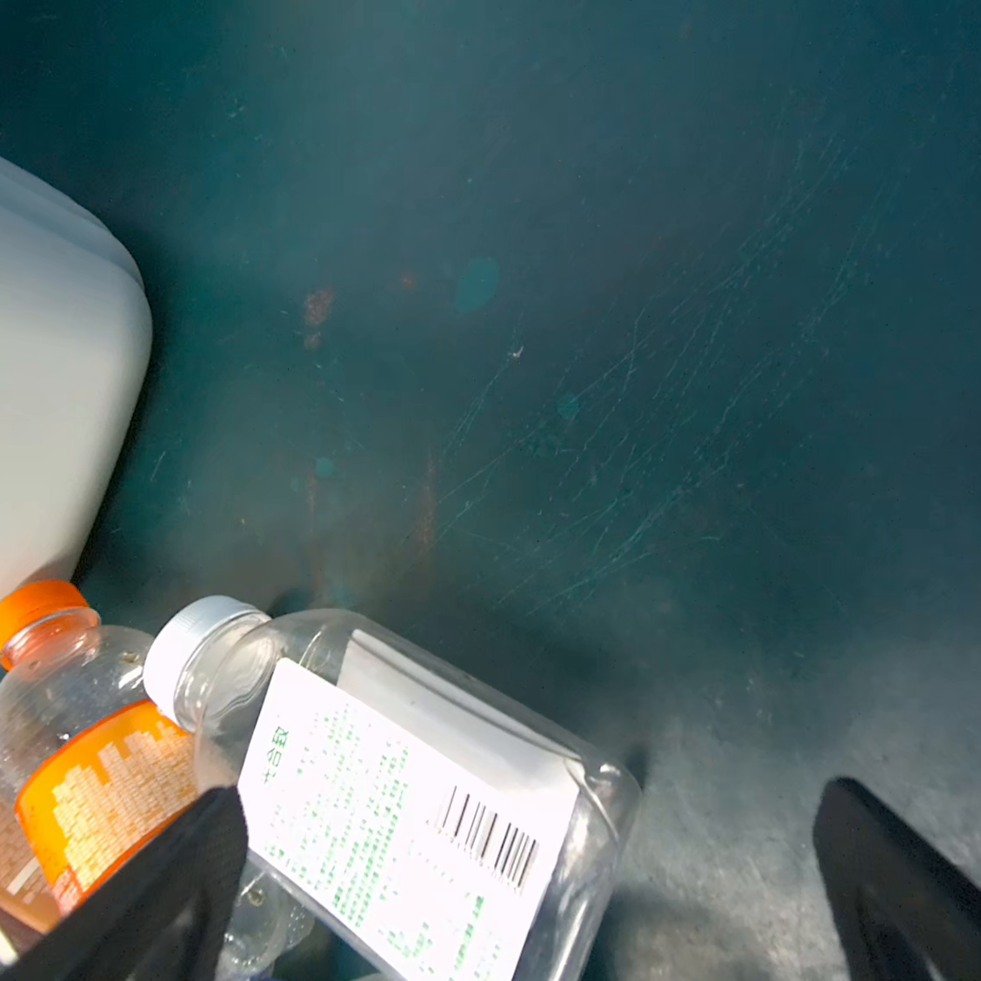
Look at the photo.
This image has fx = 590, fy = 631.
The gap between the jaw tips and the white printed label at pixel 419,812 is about 2.7in.
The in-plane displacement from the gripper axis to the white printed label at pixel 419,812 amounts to 0.9in left and 2.1in down.
